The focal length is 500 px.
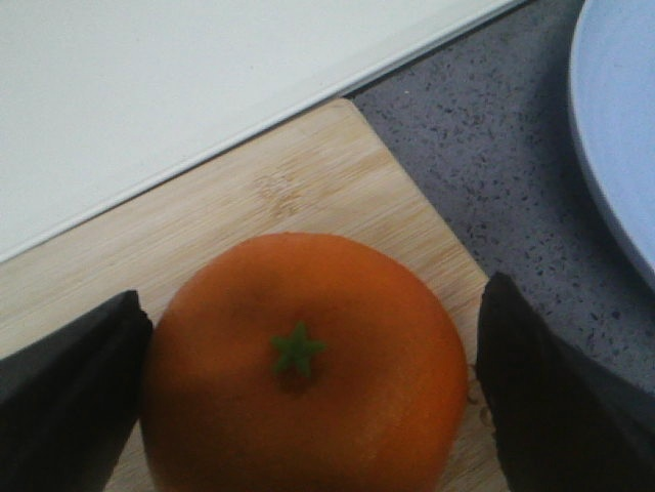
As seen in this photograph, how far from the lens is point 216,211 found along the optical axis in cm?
17.2

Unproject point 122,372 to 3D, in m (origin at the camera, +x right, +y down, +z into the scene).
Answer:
(-0.036, 0.026, 0.089)

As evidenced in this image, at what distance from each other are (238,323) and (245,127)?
0.409 feet

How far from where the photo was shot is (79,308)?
0.158 metres

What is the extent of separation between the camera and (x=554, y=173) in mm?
195

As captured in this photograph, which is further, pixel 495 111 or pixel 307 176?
pixel 495 111

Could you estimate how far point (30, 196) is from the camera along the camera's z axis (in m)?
0.185

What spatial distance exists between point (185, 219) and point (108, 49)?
0.319 feet

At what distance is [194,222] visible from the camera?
170mm

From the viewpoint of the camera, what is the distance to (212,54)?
215mm

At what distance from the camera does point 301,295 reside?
0.294ft

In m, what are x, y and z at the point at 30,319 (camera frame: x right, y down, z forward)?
(-0.092, 0.030, 0.156)

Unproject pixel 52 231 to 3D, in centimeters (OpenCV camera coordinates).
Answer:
(-9.2, 0.3, 16.9)

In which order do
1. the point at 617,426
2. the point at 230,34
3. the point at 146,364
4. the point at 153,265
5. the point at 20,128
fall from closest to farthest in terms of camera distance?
the point at 617,426
the point at 146,364
the point at 153,265
the point at 20,128
the point at 230,34

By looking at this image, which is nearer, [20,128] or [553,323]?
[553,323]

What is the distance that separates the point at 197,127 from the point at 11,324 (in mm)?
93

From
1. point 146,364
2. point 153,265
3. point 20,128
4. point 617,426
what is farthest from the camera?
point 20,128

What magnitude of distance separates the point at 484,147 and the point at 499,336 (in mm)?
118

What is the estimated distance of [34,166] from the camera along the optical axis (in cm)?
19.2

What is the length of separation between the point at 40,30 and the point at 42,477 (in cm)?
21.1

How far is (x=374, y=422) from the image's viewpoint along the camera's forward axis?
7.9cm

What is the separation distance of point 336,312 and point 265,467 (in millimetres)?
27

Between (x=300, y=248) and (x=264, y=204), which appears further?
(x=264, y=204)
